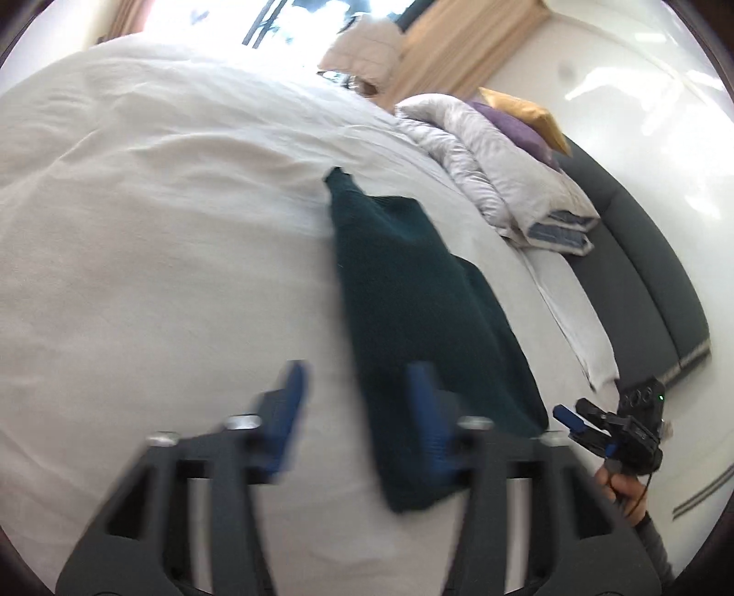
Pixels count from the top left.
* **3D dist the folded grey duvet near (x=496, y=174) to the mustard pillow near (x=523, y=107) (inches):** 18.4
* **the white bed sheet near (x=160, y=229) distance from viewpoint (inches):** 5.4
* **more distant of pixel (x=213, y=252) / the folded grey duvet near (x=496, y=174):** folded grey duvet near (x=496, y=174)
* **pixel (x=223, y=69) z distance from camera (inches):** 15.5
